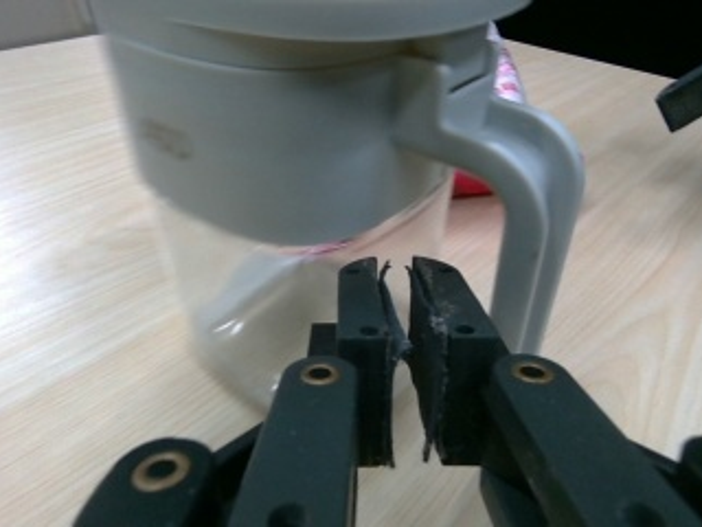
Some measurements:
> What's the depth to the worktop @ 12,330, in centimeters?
That's 16.6 centimeters.
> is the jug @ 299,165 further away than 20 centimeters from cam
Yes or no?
No.
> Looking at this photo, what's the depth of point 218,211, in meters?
It's roughly 0.102 meters from the lens.
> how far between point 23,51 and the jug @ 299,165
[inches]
Approximately 18.0 inches.
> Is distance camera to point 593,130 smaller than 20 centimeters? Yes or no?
No.
